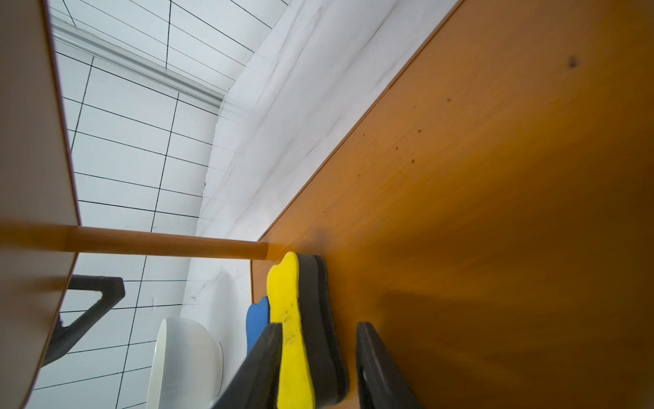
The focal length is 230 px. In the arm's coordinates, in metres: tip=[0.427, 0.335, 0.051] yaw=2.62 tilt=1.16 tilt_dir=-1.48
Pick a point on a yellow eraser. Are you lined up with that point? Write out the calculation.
Yellow eraser: pixel (296, 378)
Where the gripper would land if lowered vertically: (365, 331)
Error right in the picture ≈ -0.020 m
Error up in the picture ≈ -0.018 m
Picture right, in the arm's axes = (cos(yaw), sin(yaw)) = (cos(2.62), sin(2.62)) = (-0.867, 0.498)
Picture up, in the arm's axes = (-sin(yaw), cos(yaw)) = (-0.498, -0.867)
Move = error right * picture right + error up * picture up = -0.020 * (-0.867, 0.498) + (-0.018) * (-0.498, -0.867) = (0.026, 0.006) m
Goal = tip + move = (0.427, 0.335) + (0.026, 0.006) = (0.453, 0.341) m
Distance to move = sqrt(0.026^2 + 0.006^2) = 0.027 m
Lined up (within 0.02 m)? 0.027 >= 0.02, so no
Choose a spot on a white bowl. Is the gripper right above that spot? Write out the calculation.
White bowl: pixel (187, 361)
Where the gripper would land if lowered vertically: (365, 331)
Error right in the picture ≈ -0.216 m
Error up in the picture ≈ -0.042 m
Picture right, in the arm's axes = (cos(yaw), sin(yaw)) = (cos(2.62), sin(2.62)) = (-0.867, 0.498)
Picture up, in the arm's axes = (-sin(yaw), cos(yaw)) = (-0.498, -0.867)
Move = error right * picture right + error up * picture up = -0.216 * (-0.867, 0.498) + (-0.042) * (-0.498, -0.867) = (0.208, -0.071) m
Goal = tip + move = (0.427, 0.335) + (0.208, -0.071) = (0.635, 0.264) m
Distance to move = sqrt(0.208^2 + (-0.071)^2) = 0.220 m
Lined up (within 0.02 m)? 0.220 >= 0.02, so no
